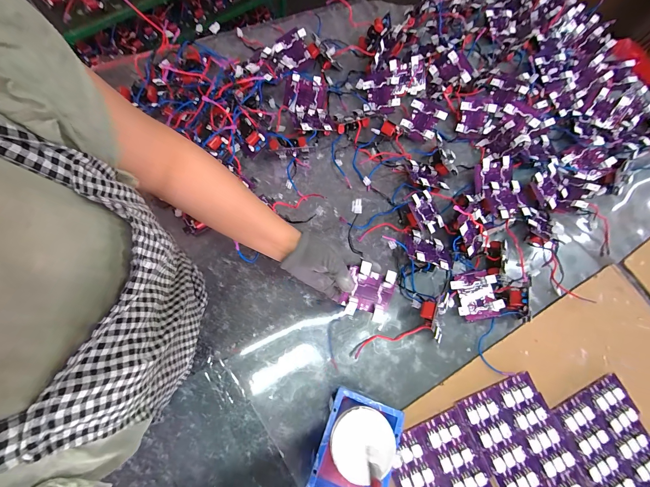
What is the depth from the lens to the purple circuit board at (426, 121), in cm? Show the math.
Edge pixels: (433, 101), (412, 139)
Physical span across the line of sight ~ 10.3 cm
Apparent span = sqrt((433 - 412)**2 + (139 - 101)**2) = 43 px
Focal length ~ 280 px
Distance = focal length * physical span / apparent span = 280 * 10.3 / 43 = 67.1 cm
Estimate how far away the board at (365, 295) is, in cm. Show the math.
Edge pixels: (366, 260), (350, 315)
Physical span across the line of sight ~ 9.2 cm
Apparent span = sqrt((366 - 350)**2 + (315 - 260)**2) = 57 px
Distance = focal length * physical span / apparent span = 280 * 9.2 / 57 = 45.2 cm
